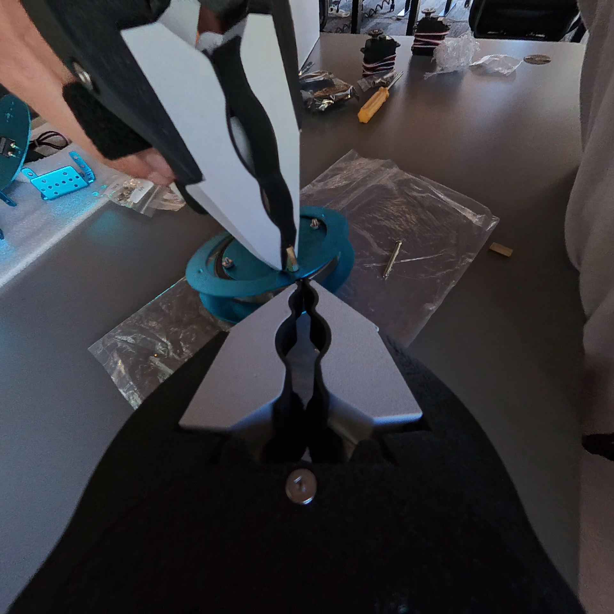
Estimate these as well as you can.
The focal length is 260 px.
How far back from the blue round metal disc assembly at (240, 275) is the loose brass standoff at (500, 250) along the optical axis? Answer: 39 mm
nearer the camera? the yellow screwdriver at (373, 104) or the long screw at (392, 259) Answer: the long screw
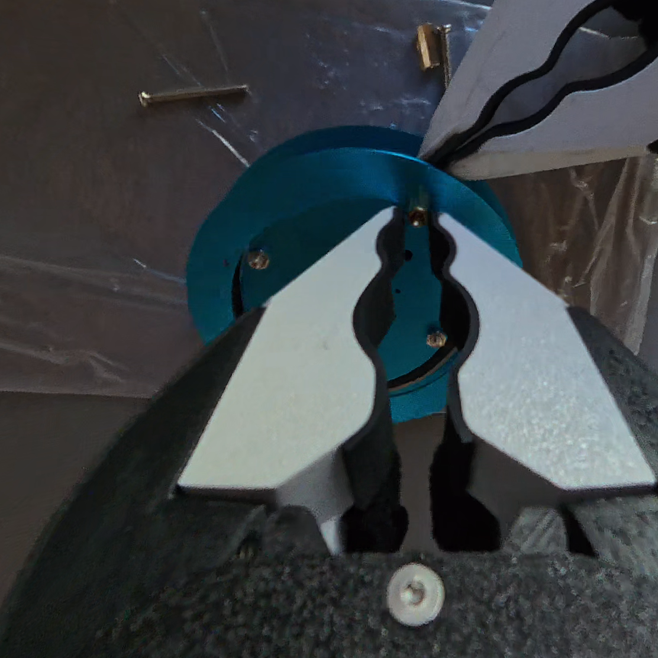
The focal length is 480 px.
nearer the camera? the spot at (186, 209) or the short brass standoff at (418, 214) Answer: the short brass standoff at (418, 214)
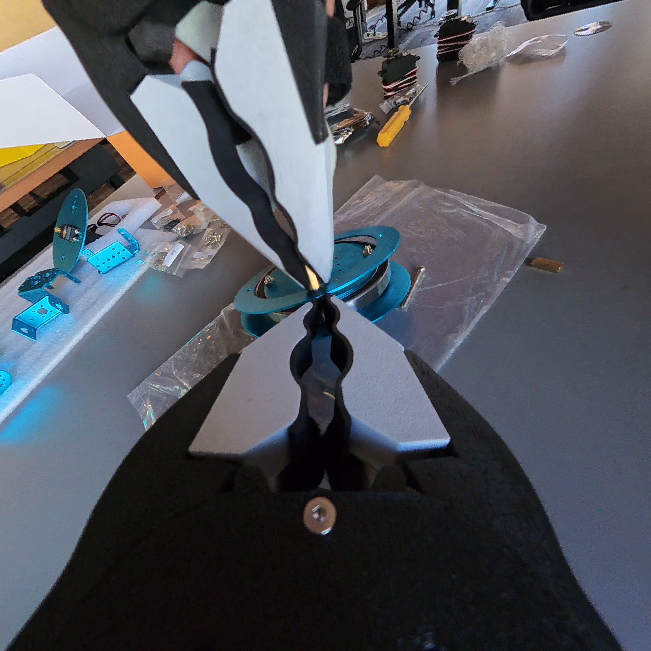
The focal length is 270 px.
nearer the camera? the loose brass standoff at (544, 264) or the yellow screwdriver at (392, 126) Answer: the loose brass standoff
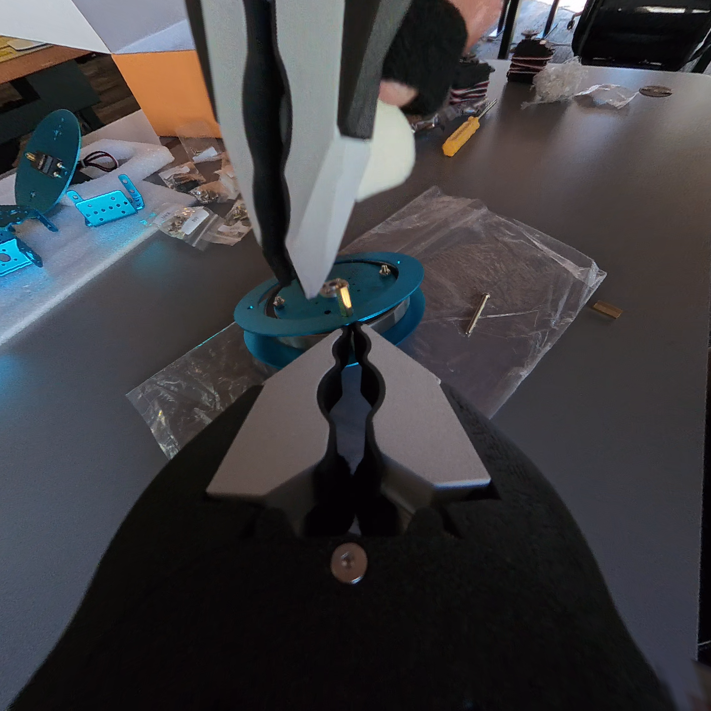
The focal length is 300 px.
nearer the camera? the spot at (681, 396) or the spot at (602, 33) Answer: the spot at (681, 396)
